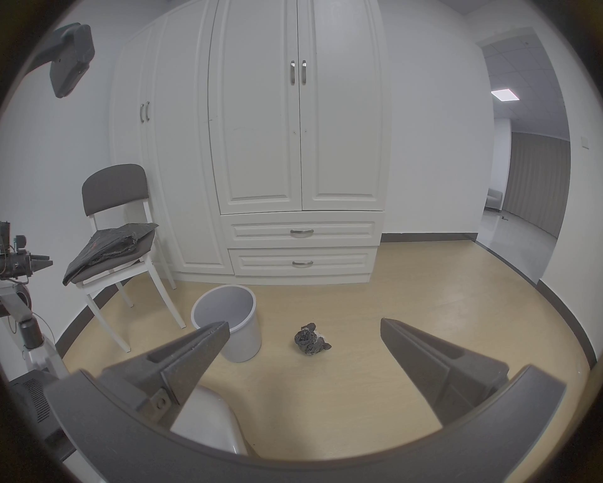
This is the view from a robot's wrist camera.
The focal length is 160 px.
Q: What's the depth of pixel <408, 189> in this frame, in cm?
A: about 119.9 centimeters
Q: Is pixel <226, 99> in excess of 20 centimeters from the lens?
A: yes
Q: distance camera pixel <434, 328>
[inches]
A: about 22.8 inches
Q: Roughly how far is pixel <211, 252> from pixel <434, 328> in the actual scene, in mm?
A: about 1220 millimeters
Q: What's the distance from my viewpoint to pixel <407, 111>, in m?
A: about 0.916 meters
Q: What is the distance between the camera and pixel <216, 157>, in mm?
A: about 622 millimeters
